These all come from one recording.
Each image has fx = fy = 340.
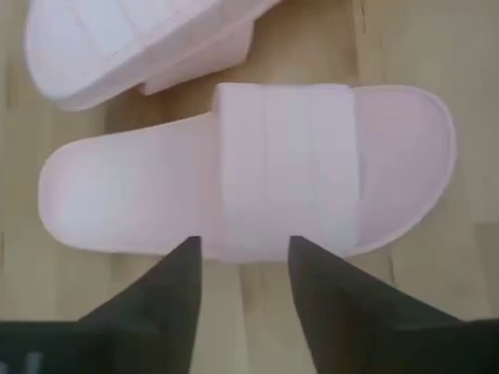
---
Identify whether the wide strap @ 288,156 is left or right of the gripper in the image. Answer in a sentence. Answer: To reach the wide strap @ 288,156, the hand has to go right.
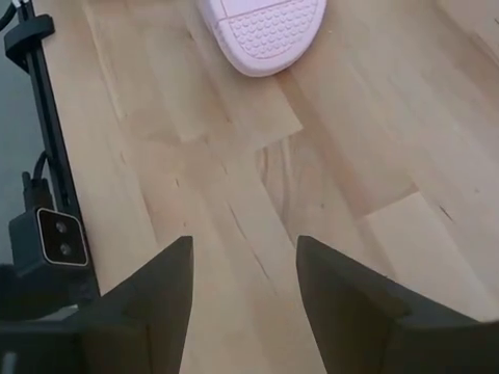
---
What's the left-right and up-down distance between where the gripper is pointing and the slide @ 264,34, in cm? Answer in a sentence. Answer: Depth aside, aligning with the slide @ 264,34 needs a move of 2.2 cm to the right and 7.4 cm up.
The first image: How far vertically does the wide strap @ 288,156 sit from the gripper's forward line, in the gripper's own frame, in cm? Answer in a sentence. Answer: According to the wrist camera, the wide strap @ 288,156 sits relative to the claw's center line at 1.1 cm up.
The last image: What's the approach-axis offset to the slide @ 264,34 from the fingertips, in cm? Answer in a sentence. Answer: For the fingertips to be even with the slide @ 264,34, the arm must advance 18.3 cm.
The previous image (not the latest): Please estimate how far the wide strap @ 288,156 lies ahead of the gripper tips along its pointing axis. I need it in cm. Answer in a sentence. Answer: The forward distance from the fingertips along the gripper's axis to the wide strap @ 288,156 is 6.9 cm.
